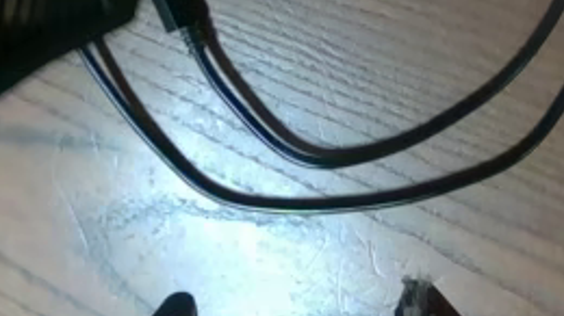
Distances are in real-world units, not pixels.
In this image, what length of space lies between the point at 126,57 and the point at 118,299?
4.04 inches

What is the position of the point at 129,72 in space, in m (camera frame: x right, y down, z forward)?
(-0.058, -0.033, 0.264)

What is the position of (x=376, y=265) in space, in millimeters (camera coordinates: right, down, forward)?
(35, 39, 265)

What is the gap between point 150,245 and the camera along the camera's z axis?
0.934 ft

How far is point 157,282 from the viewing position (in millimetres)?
289

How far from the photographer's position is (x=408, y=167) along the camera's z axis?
0.822 ft

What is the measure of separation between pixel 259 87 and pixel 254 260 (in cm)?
6.9

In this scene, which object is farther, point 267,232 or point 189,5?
point 267,232

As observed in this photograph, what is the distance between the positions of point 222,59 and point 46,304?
136 millimetres

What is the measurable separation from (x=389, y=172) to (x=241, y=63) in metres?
0.066

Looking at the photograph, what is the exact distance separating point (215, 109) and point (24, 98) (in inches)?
3.13

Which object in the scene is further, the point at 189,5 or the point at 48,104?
the point at 48,104

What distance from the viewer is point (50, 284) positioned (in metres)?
0.302

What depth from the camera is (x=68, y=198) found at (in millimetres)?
287

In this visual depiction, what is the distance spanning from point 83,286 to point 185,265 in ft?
0.158

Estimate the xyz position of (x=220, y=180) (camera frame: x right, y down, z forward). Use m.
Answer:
(-0.023, 0.008, 0.269)

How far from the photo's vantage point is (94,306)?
11.82 inches

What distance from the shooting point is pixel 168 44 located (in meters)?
0.257

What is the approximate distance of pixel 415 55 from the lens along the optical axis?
0.238 metres

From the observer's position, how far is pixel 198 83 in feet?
0.851
